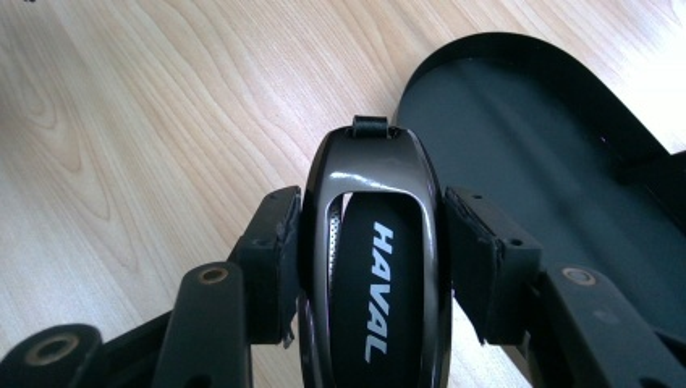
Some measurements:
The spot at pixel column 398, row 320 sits 8.3 cm from the camera.
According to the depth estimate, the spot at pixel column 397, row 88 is 26.0 cm from the camera.
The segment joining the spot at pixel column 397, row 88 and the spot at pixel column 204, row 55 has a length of 14.3 cm.
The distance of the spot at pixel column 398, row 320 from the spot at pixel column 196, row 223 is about 18.2 cm.
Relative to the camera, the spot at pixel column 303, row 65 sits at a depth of 26.0 cm.
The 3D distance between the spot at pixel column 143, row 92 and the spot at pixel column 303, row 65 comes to 11.5 cm.
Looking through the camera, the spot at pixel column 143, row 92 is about 24.7 cm away.
